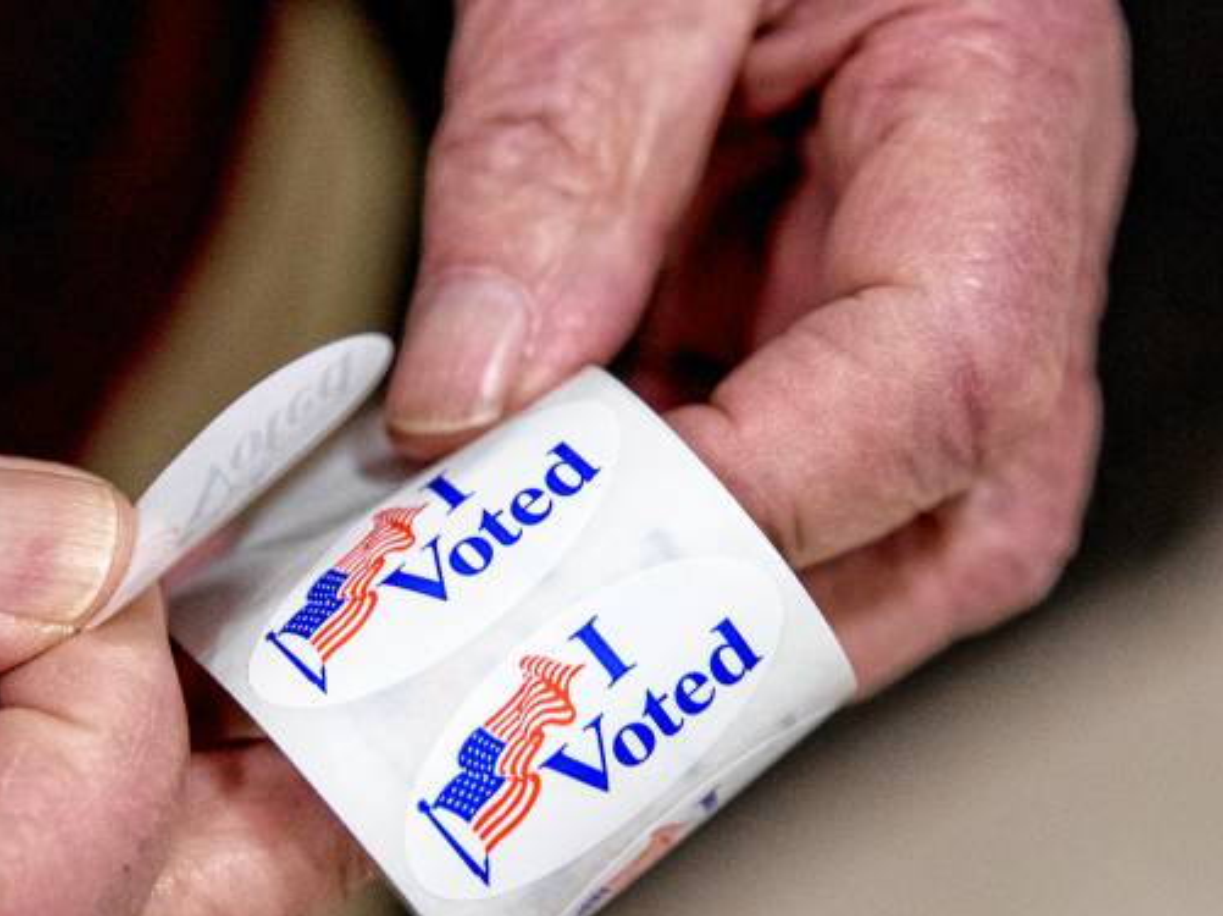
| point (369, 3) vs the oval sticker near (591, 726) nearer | the oval sticker near (591, 726) |
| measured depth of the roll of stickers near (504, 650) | 27 cm |
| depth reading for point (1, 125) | 33 cm |
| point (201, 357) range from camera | 37 cm |
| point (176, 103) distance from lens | 35 cm |
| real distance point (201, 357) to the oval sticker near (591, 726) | 12 cm |
